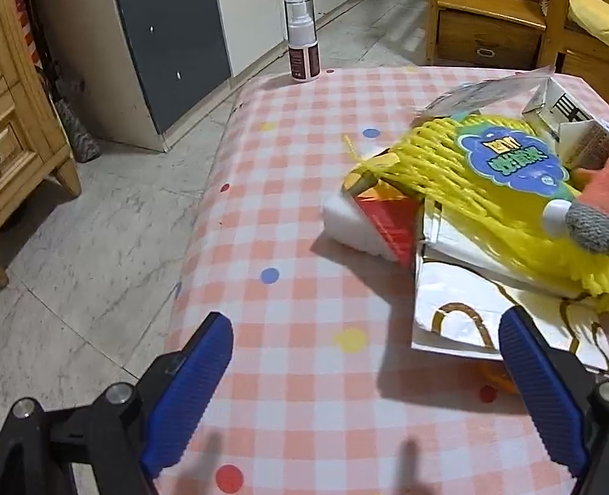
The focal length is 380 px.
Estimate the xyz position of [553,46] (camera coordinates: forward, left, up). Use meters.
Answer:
(0.938, -0.828, 0.687)

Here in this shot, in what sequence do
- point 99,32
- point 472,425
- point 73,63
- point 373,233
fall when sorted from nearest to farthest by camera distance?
point 472,425, point 373,233, point 99,32, point 73,63

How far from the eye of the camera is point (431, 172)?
177mm

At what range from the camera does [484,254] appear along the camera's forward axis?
0.167 metres

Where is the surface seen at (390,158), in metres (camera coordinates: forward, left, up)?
(0.209, -0.049, 0.051)

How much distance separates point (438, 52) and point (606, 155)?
4.500 feet

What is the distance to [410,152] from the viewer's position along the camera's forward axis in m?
0.186

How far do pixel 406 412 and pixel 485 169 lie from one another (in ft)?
0.411

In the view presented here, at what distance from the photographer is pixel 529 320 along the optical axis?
0.092m

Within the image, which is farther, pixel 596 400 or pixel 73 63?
pixel 73 63

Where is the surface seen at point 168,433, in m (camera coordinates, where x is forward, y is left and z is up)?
(0.075, 0.032, -0.042)

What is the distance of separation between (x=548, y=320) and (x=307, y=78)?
0.348m

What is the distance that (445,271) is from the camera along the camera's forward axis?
167 millimetres

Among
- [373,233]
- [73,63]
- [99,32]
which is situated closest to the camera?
[373,233]

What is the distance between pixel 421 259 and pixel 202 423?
140 mm

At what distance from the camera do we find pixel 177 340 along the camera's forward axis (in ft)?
0.715

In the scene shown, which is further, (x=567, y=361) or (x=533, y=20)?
(x=533, y=20)

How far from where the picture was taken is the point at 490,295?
156 millimetres

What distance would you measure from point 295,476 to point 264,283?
0.114 meters

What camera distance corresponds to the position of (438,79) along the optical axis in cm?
37.0

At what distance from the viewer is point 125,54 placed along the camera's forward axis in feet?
2.710

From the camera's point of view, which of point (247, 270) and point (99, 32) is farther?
point (99, 32)

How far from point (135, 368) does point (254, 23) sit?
1199 mm
